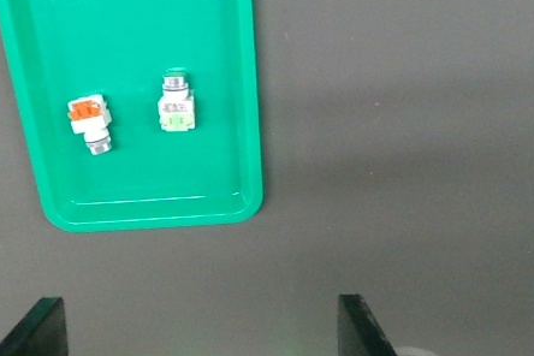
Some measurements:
Report fingertip-to-green tray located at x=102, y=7 range. -> 0.425 meters
